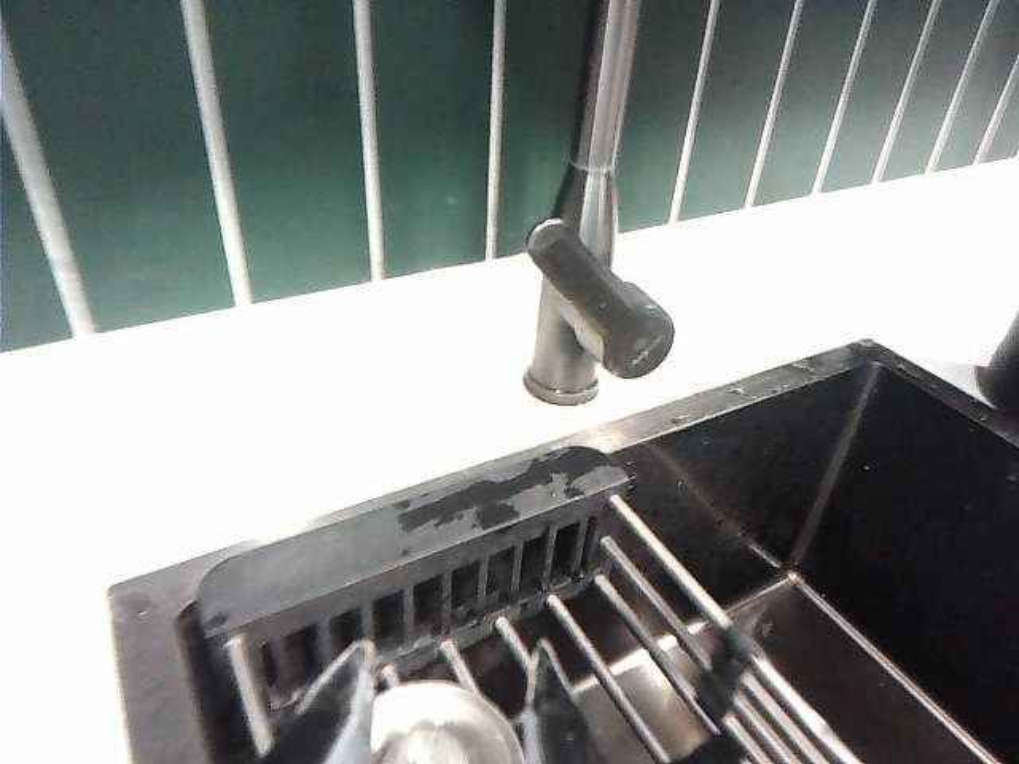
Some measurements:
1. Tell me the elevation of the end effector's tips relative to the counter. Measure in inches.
6.9 in.
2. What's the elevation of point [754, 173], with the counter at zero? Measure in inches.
3.5 in.
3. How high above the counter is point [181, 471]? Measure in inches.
0.0 in.
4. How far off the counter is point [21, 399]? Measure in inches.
1.4 in.
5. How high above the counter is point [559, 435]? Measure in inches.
0.0 in.
